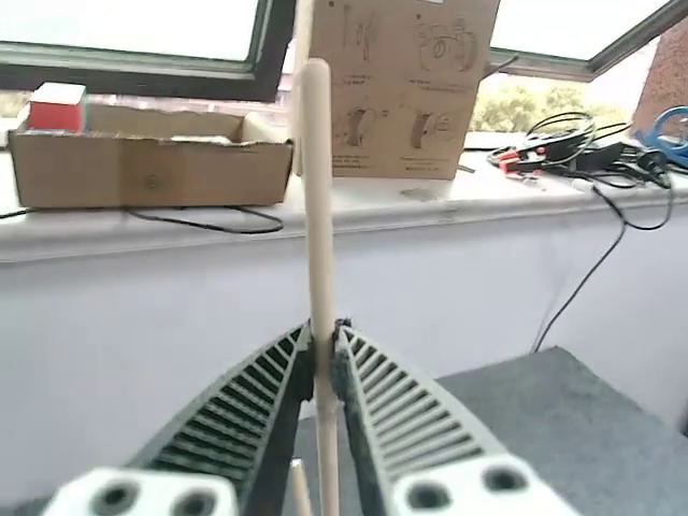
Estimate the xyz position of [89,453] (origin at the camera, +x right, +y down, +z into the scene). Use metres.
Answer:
(-0.234, 0.181, 0.450)

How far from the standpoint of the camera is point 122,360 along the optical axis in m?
0.43

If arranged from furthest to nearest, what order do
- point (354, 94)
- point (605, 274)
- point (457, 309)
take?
point (605, 274) > point (457, 309) > point (354, 94)

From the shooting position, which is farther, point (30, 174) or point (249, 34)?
point (249, 34)

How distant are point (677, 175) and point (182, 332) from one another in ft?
2.37

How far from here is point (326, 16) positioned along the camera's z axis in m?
0.42

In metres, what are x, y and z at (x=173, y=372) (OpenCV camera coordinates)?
(-0.159, 0.108, 0.456)

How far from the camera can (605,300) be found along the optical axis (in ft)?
2.48

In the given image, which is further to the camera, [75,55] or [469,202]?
[75,55]

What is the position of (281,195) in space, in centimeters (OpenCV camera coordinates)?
(-5.0, -5.0, 38.9)

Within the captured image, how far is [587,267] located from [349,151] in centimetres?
41.6

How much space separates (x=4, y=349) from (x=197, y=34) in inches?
20.41

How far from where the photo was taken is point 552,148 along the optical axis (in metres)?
0.61

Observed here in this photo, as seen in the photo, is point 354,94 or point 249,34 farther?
point 249,34

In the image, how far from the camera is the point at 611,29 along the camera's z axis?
3.640 ft

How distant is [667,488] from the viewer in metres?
0.52

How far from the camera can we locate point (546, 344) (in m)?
0.73

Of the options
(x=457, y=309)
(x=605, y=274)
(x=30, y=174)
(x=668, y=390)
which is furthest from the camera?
(x=668, y=390)

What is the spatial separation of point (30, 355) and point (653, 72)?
140.2 centimetres

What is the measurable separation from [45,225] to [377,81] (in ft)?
1.01

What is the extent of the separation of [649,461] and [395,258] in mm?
379

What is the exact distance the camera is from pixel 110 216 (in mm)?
347

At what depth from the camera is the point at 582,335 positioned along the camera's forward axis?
30.24 inches
